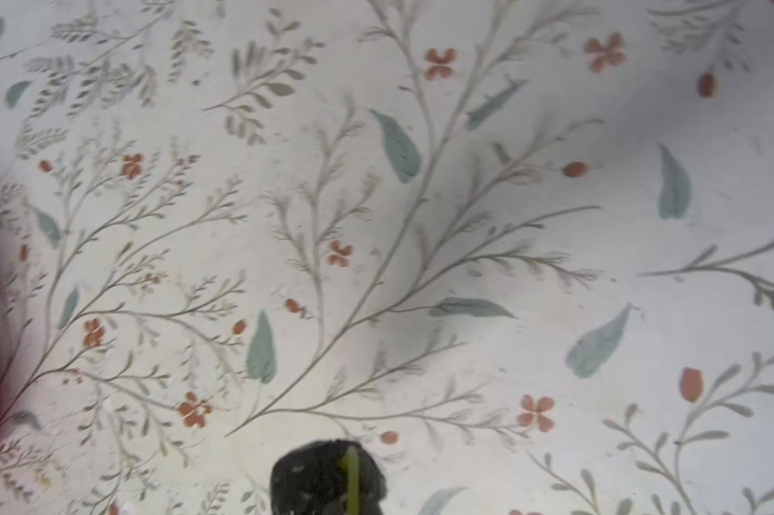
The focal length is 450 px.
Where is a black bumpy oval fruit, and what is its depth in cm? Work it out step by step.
Pixel: (308, 475)
Opposite edges: (272, 514), (368, 455)
Size in pixels = √((368 − 272)² + (514 − 455)²) = 113 px
Physical size ≈ 2.7 cm
Distance from the camera = focal length × physical size ÷ size in pixels = 450 × 2.7 ÷ 113 = 10.8 cm
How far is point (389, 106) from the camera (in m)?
0.199
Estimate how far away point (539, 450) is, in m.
0.181
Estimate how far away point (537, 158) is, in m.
0.180
